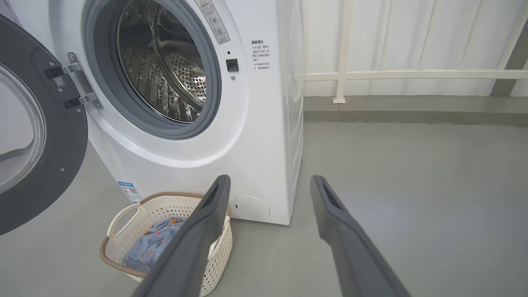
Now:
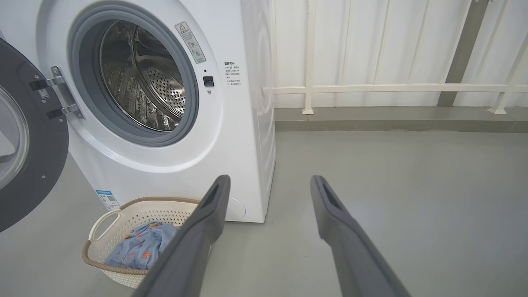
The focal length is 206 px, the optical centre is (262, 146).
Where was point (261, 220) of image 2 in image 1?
[287, 222]
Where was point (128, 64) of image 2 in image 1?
[149, 50]
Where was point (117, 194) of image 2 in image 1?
[138, 187]
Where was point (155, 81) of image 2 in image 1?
[177, 68]
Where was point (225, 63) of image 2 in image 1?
[252, 42]
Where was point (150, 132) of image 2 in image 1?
[171, 123]
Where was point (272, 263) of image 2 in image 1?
[299, 273]
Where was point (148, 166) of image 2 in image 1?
[168, 160]
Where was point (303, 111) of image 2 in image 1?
[334, 100]
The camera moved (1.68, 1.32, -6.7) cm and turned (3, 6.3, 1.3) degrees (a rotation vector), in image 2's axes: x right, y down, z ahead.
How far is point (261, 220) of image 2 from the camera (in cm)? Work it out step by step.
Match in image 1: (287, 222)
Lens distortion: small
Without the rotation = (287, 222) rotated by (-3, -6.3, -1.3) degrees = (266, 234)
Shift in y = 234 − 220 = 14 px
Pixels from centre = 234 − 146 = 88 px
Depth = (focal length × move down − pixels from centre × move ahead) ÷ shift = (206 × 1.32 − 88 × (-6.7)) ÷ 14 = (271.92 − (-589.6)) ÷ 14 = 861.52 ÷ 14 = 61.5 cm
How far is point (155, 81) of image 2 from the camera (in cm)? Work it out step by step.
Match in image 1: (177, 68)
Lens distortion: small
Without the rotation = (177, 68) rotated by (-3, -6.3, -1.3) degrees = (149, 79)
Shift in x = 149 − 155 = -6 px, too small to triangulate
Depth ≈ 72.5 cm
